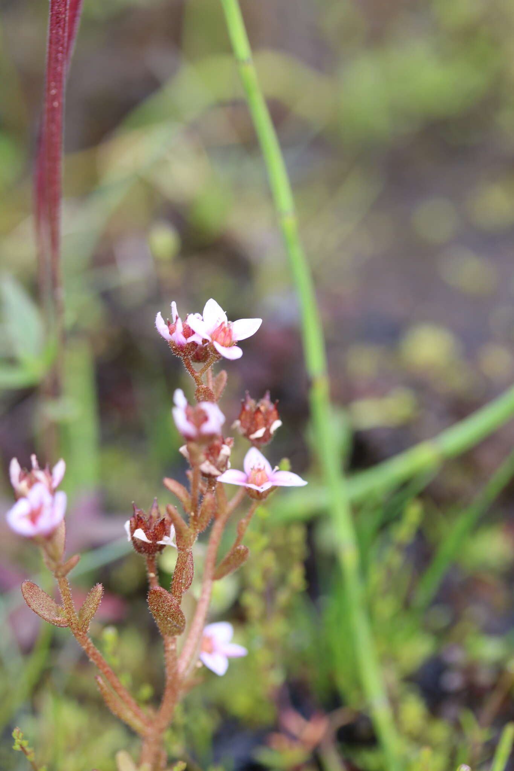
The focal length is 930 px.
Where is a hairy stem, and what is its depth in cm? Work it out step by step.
Pixel: (95, 653)
Opposite edges: (57, 579), (143, 724)
Apparent size = √((143 − 57)² + (724 − 579)²) = 169 px
Actual size ≈ 1.8 cm
Depth = focal length × actual size / apparent size = 930 × 1.8 / 169 = 9.9 cm
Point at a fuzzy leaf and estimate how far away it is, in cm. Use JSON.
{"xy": [119, 709], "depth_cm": 10.3}
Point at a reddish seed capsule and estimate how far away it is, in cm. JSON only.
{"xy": [258, 419], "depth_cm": 10.0}
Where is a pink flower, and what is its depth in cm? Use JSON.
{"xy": [260, 474], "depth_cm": 9.8}
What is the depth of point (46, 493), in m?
0.087
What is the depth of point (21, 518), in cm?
8.5
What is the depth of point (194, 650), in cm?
10.6
